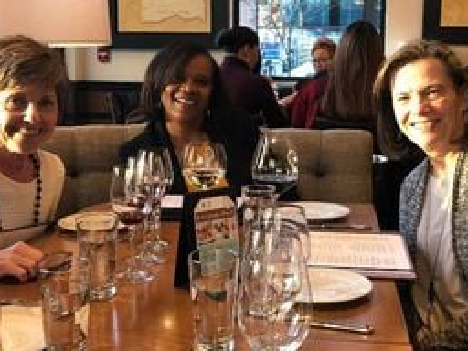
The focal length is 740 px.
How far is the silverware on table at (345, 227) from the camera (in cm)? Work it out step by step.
Edges: (308, 226), (372, 226)
Physical size ≈ 18.1 cm
Size in pixels = 372 - 308 = 64 px
Distance from the camera = focal length * physical size / size in pixels = 740 * 18.1 / 64 = 209.3 cm
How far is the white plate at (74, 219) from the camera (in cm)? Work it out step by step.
Edges: (57, 227), (125, 224)
Physical size ≈ 19.0 cm
Size in pixels = sqrt((125 - 57)^2 + (227 - 224)^2) = 68 px
Distance from the camera = focal length * physical size / size in pixels = 740 * 19.0 / 68 = 206.8 cm
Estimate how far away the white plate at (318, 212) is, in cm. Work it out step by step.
Edges: (294, 202), (350, 212)
Physical size ≈ 17.3 cm
Size in pixels = sqrt((350 - 294)^2 + (212 - 202)^2) = 57 px
Distance from the camera = focal length * physical size / size in pixels = 740 * 17.3 / 57 = 224.6 cm
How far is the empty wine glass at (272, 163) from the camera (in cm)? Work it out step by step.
Edges: (280, 132), (281, 197)
Physical size ≈ 18.9 cm
Size in pixels = sqrt((281 - 280)^2 + (197 - 132)^2) = 65 px
Distance from the camera = focal length * physical size / size in pixels = 740 * 18.9 / 65 = 215.2 cm
